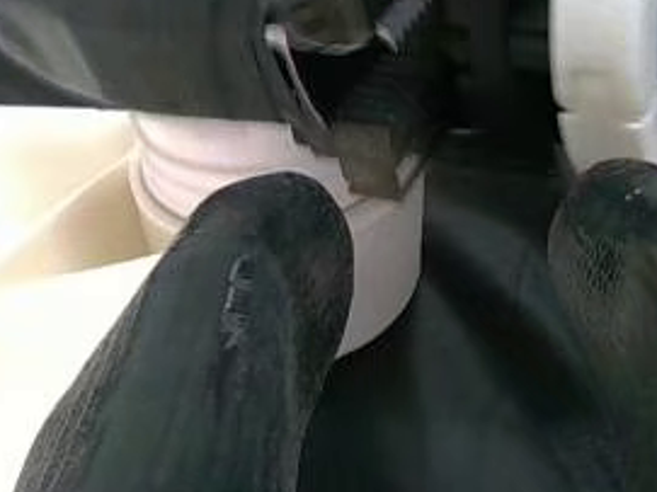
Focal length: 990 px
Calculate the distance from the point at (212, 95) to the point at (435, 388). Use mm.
103

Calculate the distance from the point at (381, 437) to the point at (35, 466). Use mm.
137

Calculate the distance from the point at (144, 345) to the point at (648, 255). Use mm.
38

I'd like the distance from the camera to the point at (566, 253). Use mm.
97

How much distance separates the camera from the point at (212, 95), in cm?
12.2

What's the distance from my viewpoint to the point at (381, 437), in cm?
19.8

